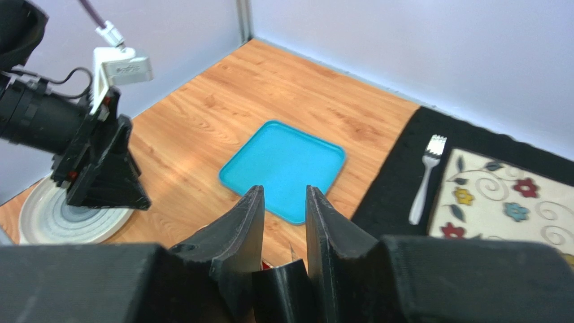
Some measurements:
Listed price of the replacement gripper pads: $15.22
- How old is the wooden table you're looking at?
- I can't tell its age from a photo.
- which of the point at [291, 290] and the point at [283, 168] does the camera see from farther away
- the point at [283, 168]
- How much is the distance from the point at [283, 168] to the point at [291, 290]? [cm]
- approximately 44.3 cm
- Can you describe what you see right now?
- I see a wooden table with a blue tray, a pale plate, a white fork on a black cloth and a floral-patterned square, with another robot arm at the left and my own gripper in the foreground.
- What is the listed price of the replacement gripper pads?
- The replacement gripper pads are listed at $15.22.
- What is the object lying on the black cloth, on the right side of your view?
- It is a fork with its tines pointing away from me.
